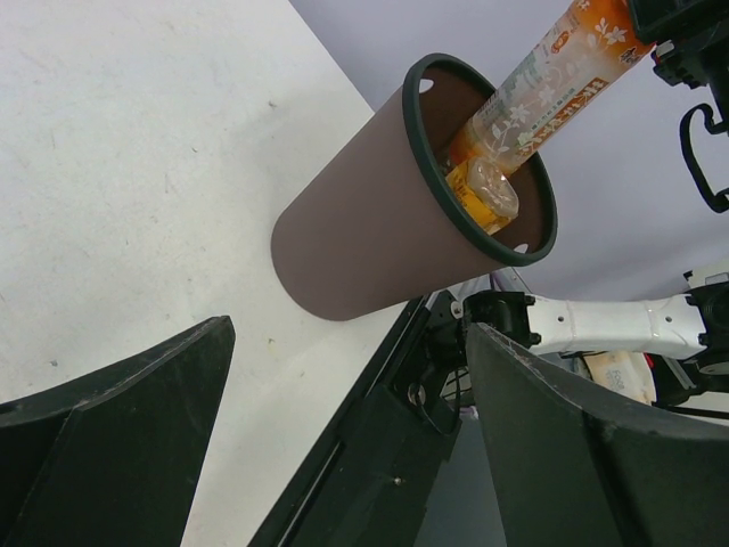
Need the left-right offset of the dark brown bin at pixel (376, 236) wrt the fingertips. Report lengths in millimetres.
14 millimetres right.
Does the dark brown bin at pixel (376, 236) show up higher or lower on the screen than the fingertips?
Higher.
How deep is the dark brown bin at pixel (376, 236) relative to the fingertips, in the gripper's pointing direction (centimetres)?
18.4 centimetres.
